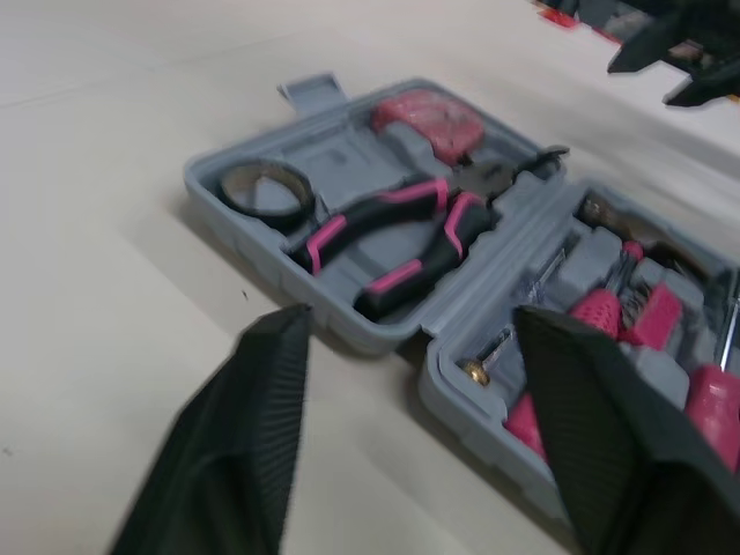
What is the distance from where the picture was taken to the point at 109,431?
134 mm

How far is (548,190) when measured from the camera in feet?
0.869

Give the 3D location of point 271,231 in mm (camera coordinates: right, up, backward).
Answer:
(-42, 19, -189)

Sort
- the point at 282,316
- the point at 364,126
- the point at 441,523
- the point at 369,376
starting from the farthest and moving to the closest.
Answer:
the point at 364,126 > the point at 369,376 > the point at 441,523 > the point at 282,316

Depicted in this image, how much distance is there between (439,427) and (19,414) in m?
0.131

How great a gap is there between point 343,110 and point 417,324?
5.96 inches

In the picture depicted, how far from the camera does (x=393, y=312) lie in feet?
0.572

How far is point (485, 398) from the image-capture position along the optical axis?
6.12 inches

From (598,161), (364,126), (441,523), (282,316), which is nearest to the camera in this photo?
(282,316)

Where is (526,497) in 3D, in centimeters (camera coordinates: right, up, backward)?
(5.1, -7.3, -15.1)

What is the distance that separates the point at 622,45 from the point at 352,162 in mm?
197

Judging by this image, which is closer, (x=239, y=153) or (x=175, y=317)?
(x=175, y=317)

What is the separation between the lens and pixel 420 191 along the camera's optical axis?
22.6 centimetres

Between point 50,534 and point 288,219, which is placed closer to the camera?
point 50,534

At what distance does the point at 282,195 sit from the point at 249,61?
16.3cm

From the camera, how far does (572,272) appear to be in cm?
22.2

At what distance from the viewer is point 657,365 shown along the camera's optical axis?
0.622ft

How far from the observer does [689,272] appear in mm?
251

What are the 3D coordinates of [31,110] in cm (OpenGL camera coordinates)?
(-17.1, 8.4, -22.5)

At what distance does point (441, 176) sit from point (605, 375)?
198mm

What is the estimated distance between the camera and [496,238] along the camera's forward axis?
0.221 meters

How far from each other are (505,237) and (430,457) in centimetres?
11.5

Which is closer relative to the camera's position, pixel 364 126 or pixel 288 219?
pixel 288 219
